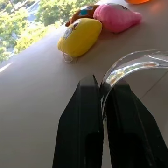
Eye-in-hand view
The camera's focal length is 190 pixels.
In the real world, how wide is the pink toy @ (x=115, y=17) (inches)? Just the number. 2.1
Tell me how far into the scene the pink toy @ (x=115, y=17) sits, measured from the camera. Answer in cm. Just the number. 35.3
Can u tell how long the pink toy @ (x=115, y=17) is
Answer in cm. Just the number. 8.2
